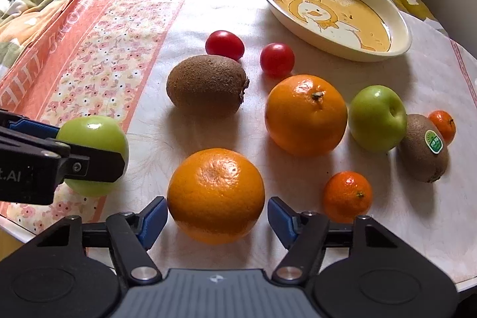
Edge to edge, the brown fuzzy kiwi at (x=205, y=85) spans 5.9 centimetres.
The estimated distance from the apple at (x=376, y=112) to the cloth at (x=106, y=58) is 26.0 centimetres.
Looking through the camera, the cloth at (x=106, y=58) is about 23.7 centimetres away.
